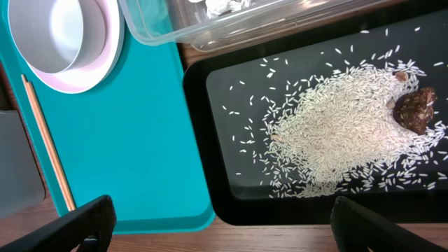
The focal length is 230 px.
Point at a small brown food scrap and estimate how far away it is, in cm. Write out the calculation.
Position in the image: (414, 105)
Endpoints: (406, 127), (425, 87)
Size in the image = √((425 - 406)² + (127 - 87)²) = 44 px
Real size ≈ 3.7 cm
Distance = focal length · real size / size in the image = 230 · 3.7 / 44 = 19.3 cm
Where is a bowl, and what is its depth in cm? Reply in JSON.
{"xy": [57, 26], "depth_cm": 31.7}
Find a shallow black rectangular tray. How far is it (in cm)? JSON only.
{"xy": [413, 206], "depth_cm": 21.5}
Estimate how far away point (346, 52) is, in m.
0.221
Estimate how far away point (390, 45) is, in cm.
20.9
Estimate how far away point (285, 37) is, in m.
0.201
